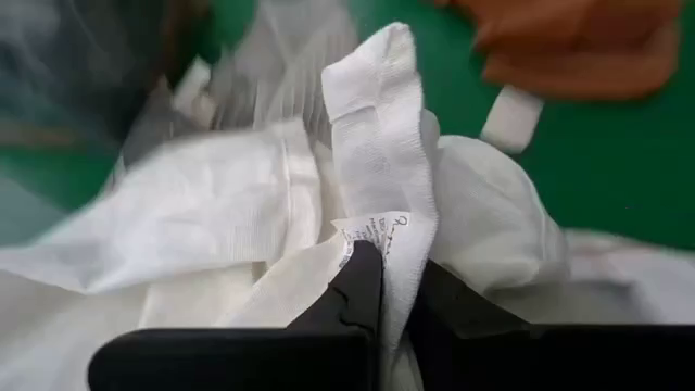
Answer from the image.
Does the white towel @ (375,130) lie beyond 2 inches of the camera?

Yes.

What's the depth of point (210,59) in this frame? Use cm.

32.6 centimeters.

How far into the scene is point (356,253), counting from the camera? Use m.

0.094 meters.

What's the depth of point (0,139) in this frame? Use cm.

27.2 centimeters.

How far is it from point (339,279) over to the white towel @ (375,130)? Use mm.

51 millimeters.

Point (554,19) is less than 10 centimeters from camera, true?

No.

